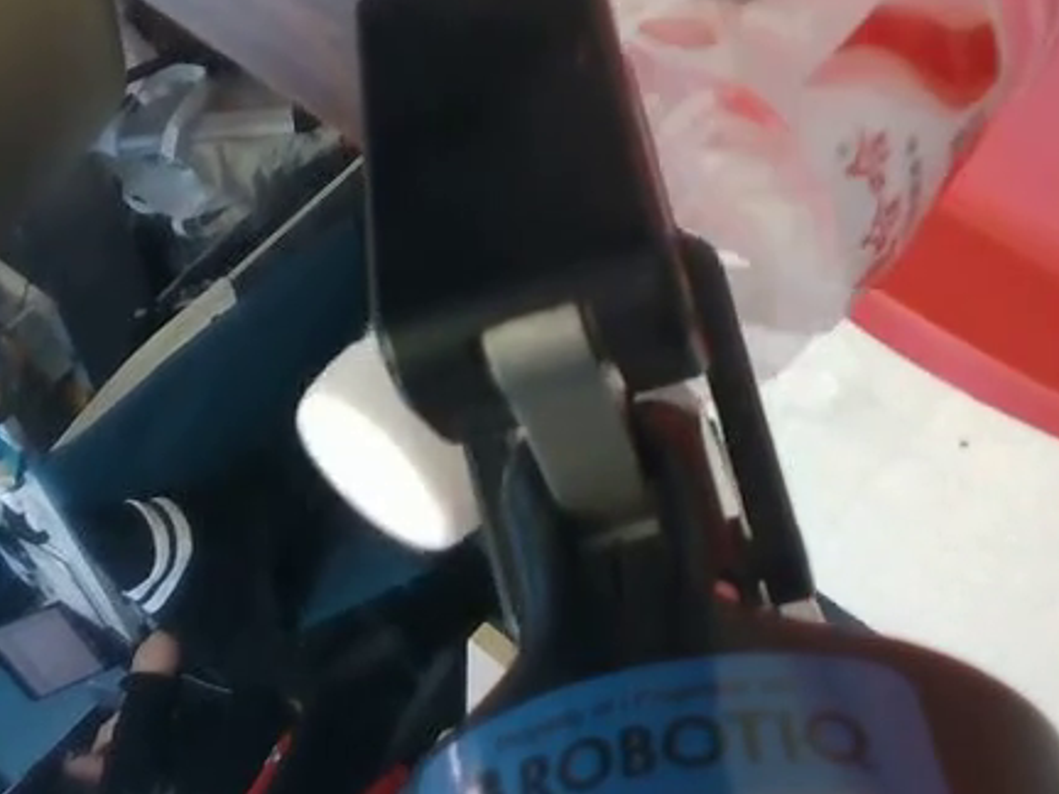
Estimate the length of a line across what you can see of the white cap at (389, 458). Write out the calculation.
Real size ≈ 3.2 cm
Endpoints: (323, 373), (454, 541)
Apparent size = sqrt((454 - 323)^2 + (541 - 373)^2) = 213 px
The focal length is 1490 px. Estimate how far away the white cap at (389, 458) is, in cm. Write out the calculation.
Depth = focal length * real size / apparent size = 1490 * 3.2 / 213 = 22.4 cm
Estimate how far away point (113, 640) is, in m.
2.973
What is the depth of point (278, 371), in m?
2.142
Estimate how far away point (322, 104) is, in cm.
72.0
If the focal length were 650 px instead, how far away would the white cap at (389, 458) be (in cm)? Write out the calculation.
Depth = focal length * real size / apparent size = 650 * 3.2 / 213 = 9.8 cm
